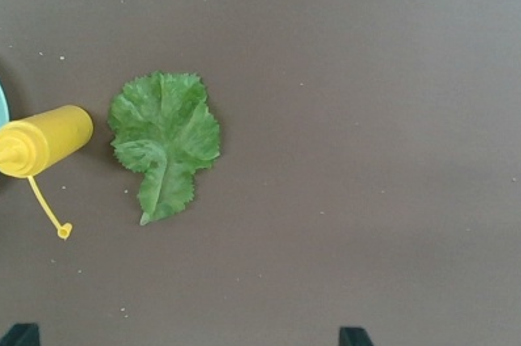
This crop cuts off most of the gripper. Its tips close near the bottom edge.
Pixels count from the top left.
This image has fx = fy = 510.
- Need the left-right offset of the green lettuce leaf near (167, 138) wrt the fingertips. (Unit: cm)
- 5.0 cm to the left
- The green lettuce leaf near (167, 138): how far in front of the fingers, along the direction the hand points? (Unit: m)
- Approx. 0.384 m
